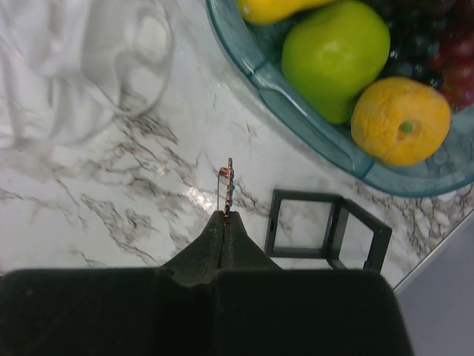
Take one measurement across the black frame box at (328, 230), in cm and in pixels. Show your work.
Physical size ≈ 7.1 cm
Edge pixels: (324, 259), (335, 194)
Size in the image = √((335 - 324)² + (259 - 194)²) = 66 px
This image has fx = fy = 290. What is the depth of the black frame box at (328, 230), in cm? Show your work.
Distance from the camera = focal length × physical size / size in the image = 290 × 7.1 / 66 = 31.2 cm
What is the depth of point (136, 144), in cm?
25.6
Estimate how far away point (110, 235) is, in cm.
27.7
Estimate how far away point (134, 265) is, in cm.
28.9
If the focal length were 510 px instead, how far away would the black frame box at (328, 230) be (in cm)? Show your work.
Distance from the camera = focal length × physical size / size in the image = 510 × 7.1 / 66 = 54.9 cm
